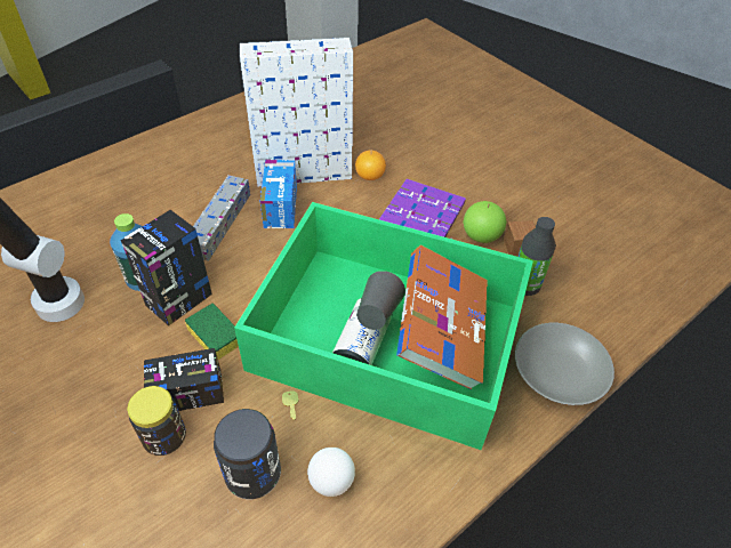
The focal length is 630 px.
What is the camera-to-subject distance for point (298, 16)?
248.9cm

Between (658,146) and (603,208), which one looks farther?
(658,146)

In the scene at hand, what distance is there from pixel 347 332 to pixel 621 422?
3.674 ft

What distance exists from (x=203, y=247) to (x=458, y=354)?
0.521 metres

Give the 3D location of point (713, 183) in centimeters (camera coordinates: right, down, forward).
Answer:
(76.3, -19.9, 138.9)

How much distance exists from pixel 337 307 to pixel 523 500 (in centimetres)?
85.7

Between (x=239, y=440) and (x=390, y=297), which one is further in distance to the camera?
(x=390, y=297)

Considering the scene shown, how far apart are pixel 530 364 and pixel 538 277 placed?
16.4cm

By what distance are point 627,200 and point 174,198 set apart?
955 mm

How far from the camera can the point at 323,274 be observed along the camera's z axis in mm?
1182

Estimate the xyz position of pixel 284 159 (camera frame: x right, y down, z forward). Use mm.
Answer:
(-166, -236, 1301)

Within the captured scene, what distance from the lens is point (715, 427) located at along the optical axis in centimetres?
178.2

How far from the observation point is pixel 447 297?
39.40 inches

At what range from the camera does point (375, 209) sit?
1.307 metres

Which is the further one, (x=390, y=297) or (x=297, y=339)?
(x=297, y=339)

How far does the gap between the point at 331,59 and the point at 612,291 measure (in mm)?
670

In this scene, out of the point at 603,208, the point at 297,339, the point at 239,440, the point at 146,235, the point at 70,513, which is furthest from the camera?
the point at 603,208

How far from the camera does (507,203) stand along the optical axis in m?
1.328

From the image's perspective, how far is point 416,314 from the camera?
948 millimetres

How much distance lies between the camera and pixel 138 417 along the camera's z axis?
873 millimetres

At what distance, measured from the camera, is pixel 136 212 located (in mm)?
1283

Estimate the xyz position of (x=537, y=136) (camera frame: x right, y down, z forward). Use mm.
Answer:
(403, -323, 1485)

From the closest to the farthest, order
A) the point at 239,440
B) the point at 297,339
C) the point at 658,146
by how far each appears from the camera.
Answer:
the point at 239,440 → the point at 297,339 → the point at 658,146
